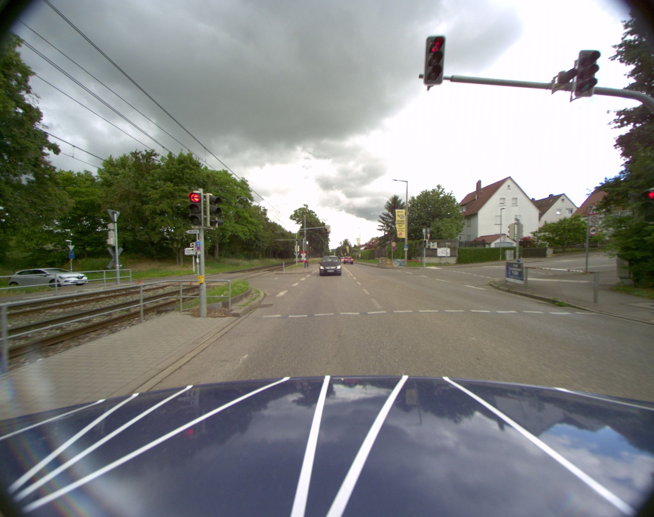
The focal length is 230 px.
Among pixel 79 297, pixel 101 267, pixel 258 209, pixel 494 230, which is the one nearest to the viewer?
pixel 79 297

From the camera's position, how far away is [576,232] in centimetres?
2645

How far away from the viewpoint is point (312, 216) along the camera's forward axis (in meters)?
56.8

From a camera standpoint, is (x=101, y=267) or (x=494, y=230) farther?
(x=494, y=230)

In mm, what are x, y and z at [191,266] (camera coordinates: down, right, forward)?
(778, -17961, 30103)

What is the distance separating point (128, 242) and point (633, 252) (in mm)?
43766

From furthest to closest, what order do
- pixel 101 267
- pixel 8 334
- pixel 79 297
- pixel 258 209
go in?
pixel 258 209
pixel 101 267
pixel 79 297
pixel 8 334

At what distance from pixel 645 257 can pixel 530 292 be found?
3236 mm

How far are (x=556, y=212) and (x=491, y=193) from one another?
32.9 m

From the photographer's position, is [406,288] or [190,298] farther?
[406,288]

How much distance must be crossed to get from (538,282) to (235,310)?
48.3 ft

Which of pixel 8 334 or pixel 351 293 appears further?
pixel 351 293

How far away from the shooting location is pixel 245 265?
38.4 meters

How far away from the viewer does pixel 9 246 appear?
27.6 metres

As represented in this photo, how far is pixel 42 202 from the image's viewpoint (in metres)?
12.6

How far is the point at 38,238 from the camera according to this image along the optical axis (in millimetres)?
24256

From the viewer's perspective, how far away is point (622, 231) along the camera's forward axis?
26.9 feet

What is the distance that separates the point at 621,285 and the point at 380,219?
43.9 metres

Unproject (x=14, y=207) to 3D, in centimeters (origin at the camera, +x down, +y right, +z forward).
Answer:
(-260, -1536, 1125)

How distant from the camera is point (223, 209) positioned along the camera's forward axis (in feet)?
108

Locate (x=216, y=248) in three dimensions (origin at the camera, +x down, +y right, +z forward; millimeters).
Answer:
(-2026, -18378, 37890)

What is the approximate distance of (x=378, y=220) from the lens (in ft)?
171

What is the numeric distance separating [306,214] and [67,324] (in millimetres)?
51835
